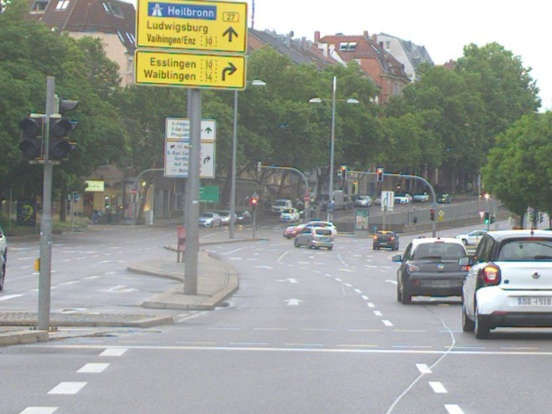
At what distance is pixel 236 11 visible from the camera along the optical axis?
53.6 meters

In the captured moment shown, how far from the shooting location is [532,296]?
104 ft

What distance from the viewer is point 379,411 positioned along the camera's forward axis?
1919cm

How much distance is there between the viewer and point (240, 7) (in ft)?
176

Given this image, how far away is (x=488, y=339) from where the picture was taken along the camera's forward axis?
30874 millimetres

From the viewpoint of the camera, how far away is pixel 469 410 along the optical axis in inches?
773

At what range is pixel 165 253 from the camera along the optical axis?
77.7 m

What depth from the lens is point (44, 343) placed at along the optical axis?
1116 inches

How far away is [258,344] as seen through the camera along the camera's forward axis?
28.6 m
